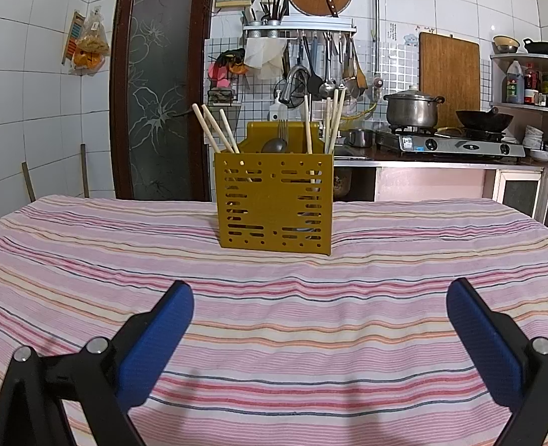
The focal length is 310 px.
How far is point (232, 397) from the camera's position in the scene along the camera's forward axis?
0.19 meters

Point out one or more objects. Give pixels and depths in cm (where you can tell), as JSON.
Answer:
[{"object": "gas stove", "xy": [450, 145], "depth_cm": 112.0}, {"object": "black wok", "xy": [486, 119], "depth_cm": 115.4}, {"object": "wooden cutting board", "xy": [449, 72], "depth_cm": 142.6}, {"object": "metal spoon", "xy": [273, 145]}, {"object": "yellow utensil holder", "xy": [275, 202], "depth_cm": 38.7}, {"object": "steel pot", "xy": [413, 108], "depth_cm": 116.8}]

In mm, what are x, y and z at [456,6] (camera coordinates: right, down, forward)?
(1078, -1310, 1293)

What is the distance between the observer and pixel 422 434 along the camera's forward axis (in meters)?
0.14

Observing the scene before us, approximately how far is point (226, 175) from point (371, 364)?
279mm

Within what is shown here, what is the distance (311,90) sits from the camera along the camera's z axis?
140.3 cm

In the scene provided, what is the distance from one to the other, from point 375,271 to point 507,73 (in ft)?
6.21

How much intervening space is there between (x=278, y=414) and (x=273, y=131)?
0.36m

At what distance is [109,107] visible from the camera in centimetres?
160.8

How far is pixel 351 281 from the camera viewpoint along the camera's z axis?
0.32 meters

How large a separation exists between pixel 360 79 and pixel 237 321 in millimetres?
1507

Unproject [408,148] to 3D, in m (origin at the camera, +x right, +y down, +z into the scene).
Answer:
(0.532, -0.291, 1.124)

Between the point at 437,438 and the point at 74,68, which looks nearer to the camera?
the point at 437,438

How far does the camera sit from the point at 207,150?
5.512ft

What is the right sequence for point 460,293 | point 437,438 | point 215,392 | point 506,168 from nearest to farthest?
1. point 460,293
2. point 437,438
3. point 215,392
4. point 506,168

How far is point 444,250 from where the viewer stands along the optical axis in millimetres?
363

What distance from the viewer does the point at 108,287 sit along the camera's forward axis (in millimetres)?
309

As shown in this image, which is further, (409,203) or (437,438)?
(409,203)
